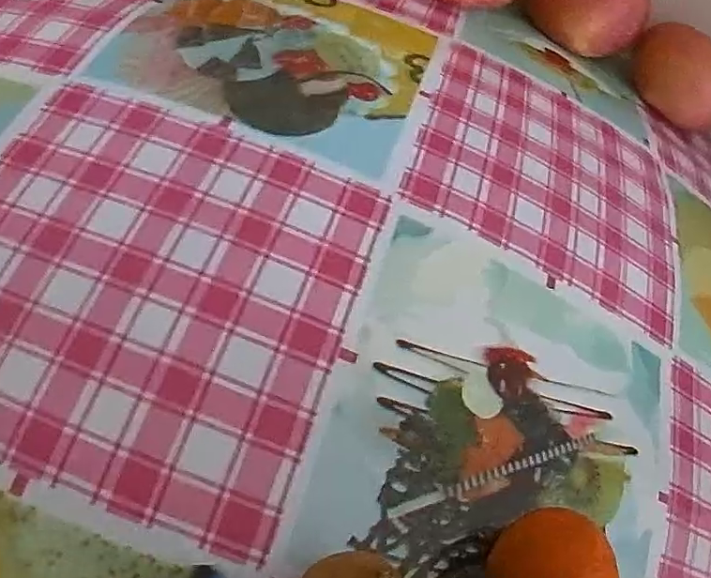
**Question:** depth from camera for pixel [113, 291]
A rough figure will do.
**Answer:** About 14 centimetres

**Question:** If you measured straight from the orange @ [553, 577] to pixel [206, 348] with a ruler, what would you get? A rough figure will do.
**Answer:** About 10 centimetres

**Question:** Range to the orange @ [553, 577]? A rough figure will do.
**Answer:** About 11 centimetres

**Question:** Calculate the distance from pixel [113, 291] to pixel [465, 294]. A rough figure will do.
**Answer:** About 10 centimetres

**Question:** how much further is pixel [541, 19] than pixel [465, 294] from the cam
A rough figure will do.
**Answer:** About 13 centimetres

**Question:** Give me the range from the camera to pixel [226, 464]. A rough figure will do.
**Answer:** About 13 centimetres

**Question:** Of the two, pixel [34, 421] and pixel [206, 348], which is closest to the camera?
**Answer:** Pixel [34, 421]

**Question:** Find the distance between pixel [684, 413] and the camera. A rough figure will do.
**Answer:** About 19 centimetres

